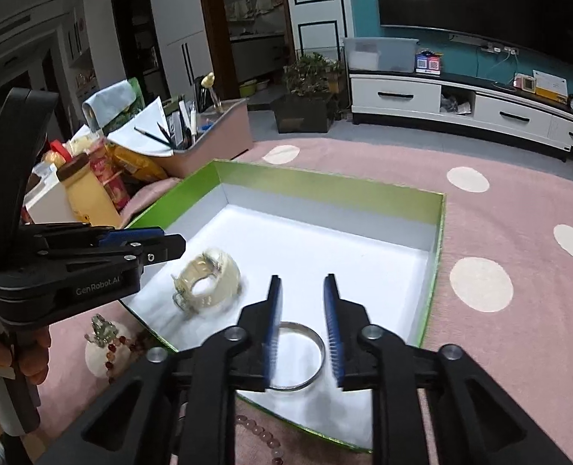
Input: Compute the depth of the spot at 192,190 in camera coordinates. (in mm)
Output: 308 millimetres.
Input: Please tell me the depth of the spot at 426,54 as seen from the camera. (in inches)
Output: 48.2 inches.
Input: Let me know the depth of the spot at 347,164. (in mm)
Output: 406 millimetres.
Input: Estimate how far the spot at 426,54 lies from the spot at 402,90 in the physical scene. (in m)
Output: 0.324 metres.
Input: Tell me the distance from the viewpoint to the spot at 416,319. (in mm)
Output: 173 millimetres.
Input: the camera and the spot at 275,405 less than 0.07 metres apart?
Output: No.
